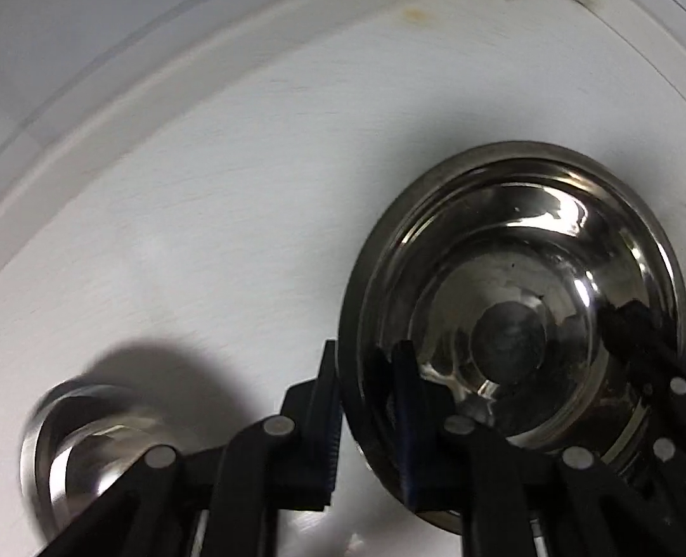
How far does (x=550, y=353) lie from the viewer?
14.5 cm

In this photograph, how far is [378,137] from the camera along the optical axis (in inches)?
12.12

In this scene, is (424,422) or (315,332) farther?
(315,332)

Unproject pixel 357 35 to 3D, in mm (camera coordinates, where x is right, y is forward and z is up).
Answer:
(11, 347, 248)

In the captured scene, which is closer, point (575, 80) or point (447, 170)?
point (447, 170)

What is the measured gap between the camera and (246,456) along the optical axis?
0.239 ft

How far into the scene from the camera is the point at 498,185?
128 millimetres

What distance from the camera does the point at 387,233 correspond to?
4.60 inches

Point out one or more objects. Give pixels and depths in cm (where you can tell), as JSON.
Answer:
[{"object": "white counter", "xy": [248, 203], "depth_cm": 29.9}, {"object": "shiny steel bowl", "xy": [515, 305], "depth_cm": 15.0}, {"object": "smaller steel bowl", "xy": [83, 450]}]

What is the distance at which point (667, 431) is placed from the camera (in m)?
0.080

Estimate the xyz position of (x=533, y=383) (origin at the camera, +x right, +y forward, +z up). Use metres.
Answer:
(0.079, 0.147, -0.045)

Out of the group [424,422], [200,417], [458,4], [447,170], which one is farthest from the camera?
[458,4]

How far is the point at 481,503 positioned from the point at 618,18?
1.765ft

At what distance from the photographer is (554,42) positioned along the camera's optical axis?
0.335 metres

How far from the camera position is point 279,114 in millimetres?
322

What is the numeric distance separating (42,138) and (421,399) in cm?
34.8

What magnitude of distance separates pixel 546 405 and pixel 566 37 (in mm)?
423

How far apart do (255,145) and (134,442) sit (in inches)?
10.14
